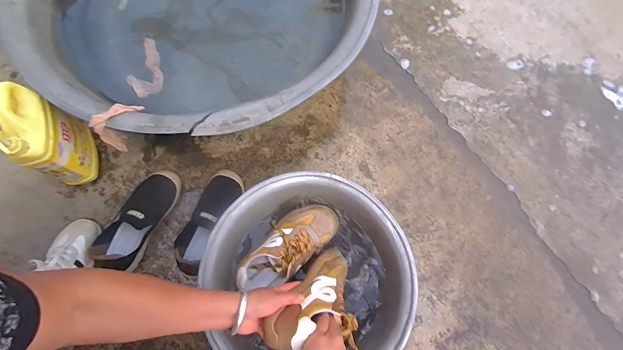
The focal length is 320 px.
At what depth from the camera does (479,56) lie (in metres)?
0.926

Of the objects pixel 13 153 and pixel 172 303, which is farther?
pixel 13 153

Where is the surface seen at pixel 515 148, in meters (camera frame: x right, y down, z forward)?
(0.543, -0.069, 0.850)

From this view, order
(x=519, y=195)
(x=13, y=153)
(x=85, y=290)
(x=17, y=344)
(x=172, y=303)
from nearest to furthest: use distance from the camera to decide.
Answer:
(x=17, y=344), (x=85, y=290), (x=172, y=303), (x=13, y=153), (x=519, y=195)

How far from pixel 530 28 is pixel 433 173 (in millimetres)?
573

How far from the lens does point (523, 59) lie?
932 mm

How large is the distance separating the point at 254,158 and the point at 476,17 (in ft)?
2.588

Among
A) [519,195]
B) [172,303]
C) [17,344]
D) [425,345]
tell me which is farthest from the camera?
[519,195]

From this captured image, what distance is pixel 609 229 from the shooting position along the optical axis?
812mm

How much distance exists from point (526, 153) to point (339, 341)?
71.0cm

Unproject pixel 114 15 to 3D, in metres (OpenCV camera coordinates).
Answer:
(-0.506, -0.409, 0.811)

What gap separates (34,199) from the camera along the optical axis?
0.748 meters

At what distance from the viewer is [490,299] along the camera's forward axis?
741 millimetres

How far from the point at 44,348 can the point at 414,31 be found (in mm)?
1032

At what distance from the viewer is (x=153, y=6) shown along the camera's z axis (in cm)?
84.3

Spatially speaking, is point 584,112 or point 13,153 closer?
point 13,153

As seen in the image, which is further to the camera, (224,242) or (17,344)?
(224,242)

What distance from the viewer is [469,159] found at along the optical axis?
83.7 centimetres

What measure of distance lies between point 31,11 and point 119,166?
37.9cm

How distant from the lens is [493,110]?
0.879 m

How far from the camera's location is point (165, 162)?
31.15 inches

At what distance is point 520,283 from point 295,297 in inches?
22.57

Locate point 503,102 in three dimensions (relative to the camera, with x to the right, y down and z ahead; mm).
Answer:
(534, -200, 889)
